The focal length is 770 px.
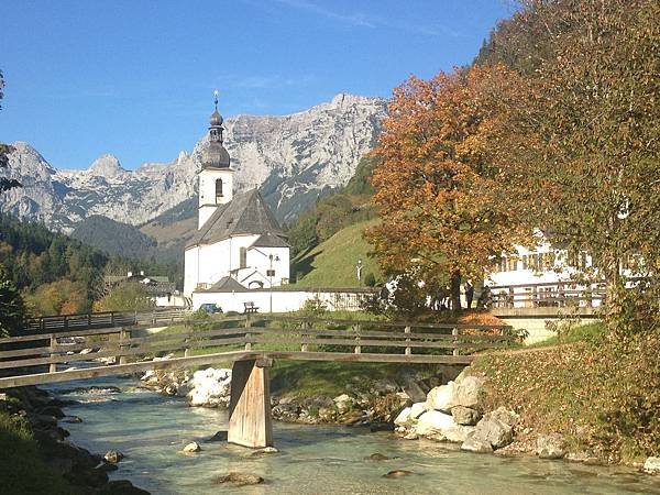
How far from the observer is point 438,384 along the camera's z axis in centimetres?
3231

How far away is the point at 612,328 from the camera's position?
1612 cm

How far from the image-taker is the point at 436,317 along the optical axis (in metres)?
36.3

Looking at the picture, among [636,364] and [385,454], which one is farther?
[385,454]

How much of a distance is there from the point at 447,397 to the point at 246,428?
7.32 metres

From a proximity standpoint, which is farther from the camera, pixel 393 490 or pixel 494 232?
pixel 494 232

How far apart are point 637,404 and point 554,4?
1522 centimetres

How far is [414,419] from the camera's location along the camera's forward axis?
1135 inches

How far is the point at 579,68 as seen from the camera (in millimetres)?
20703

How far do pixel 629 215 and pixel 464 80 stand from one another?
2226 cm

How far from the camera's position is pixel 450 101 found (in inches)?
1421

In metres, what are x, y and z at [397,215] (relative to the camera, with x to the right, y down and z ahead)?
(3.10, -1.49, 35.47)

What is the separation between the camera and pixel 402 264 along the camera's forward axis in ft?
113

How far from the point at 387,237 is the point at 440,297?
4.80m

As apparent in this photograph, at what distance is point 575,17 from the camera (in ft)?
79.6

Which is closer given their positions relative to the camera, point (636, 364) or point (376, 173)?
point (636, 364)

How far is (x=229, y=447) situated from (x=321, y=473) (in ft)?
17.4

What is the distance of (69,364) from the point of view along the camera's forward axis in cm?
7362

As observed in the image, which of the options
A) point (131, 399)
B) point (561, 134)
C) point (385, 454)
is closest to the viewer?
point (561, 134)

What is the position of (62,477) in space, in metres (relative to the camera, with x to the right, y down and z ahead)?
(-5.90, 5.07, 17.06)

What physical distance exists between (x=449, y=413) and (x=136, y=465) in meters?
11.0

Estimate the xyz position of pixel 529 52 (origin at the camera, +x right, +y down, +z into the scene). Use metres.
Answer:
(7.71, -7.54, 29.94)

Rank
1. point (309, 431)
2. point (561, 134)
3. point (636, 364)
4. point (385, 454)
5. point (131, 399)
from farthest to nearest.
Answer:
point (131, 399)
point (309, 431)
point (385, 454)
point (561, 134)
point (636, 364)
